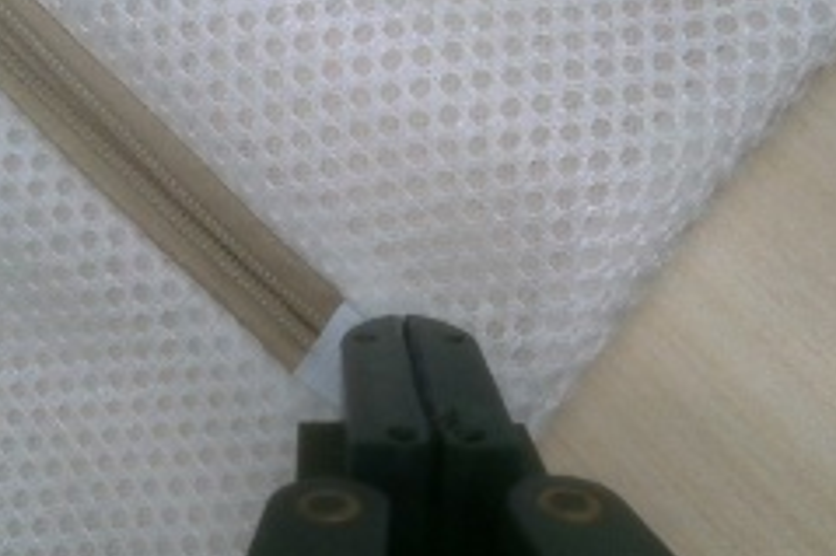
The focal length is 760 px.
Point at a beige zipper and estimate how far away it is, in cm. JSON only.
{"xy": [134, 159], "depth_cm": 10.0}
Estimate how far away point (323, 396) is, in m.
0.09
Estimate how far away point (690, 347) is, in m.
0.11
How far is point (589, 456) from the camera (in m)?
0.11
